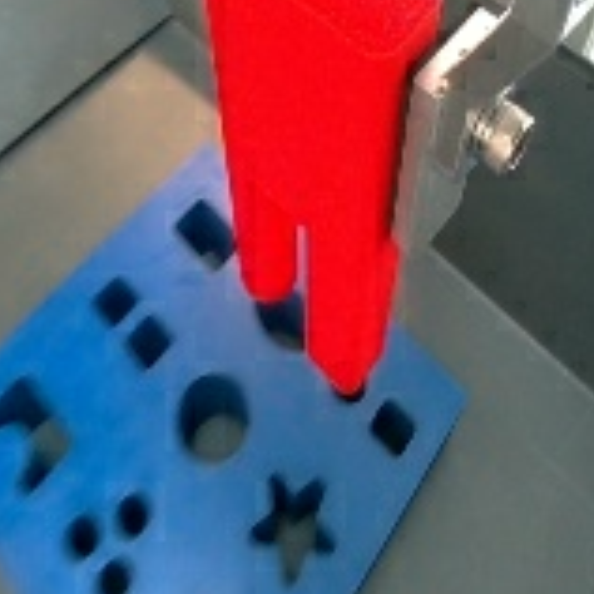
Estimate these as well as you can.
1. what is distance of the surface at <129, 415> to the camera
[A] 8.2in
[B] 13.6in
[B]
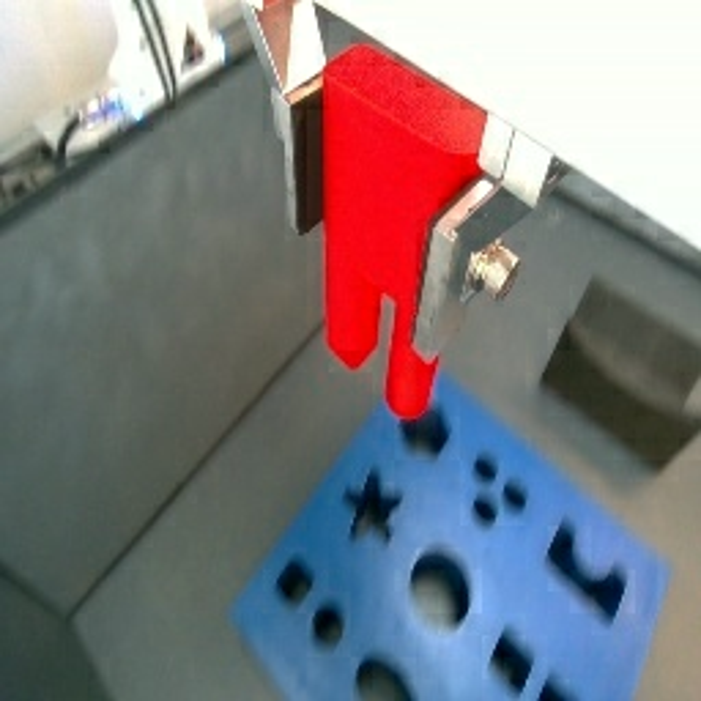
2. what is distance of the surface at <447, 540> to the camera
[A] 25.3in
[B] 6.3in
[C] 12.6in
[C]
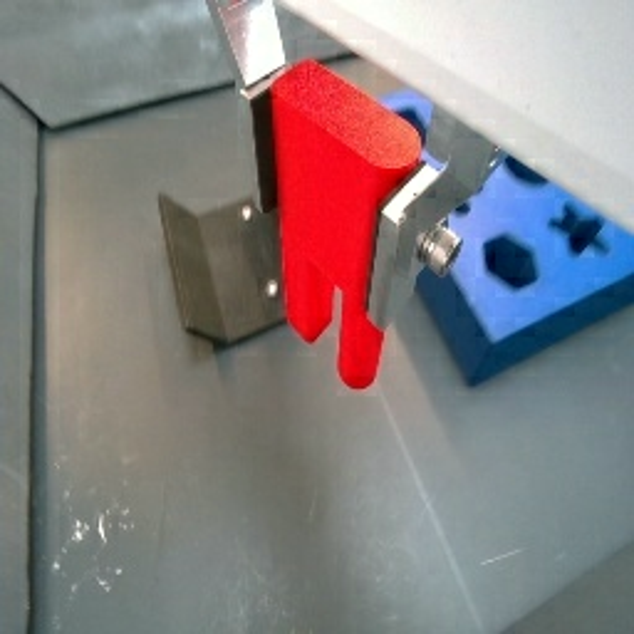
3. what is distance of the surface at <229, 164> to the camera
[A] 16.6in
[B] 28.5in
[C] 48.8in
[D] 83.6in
[A]
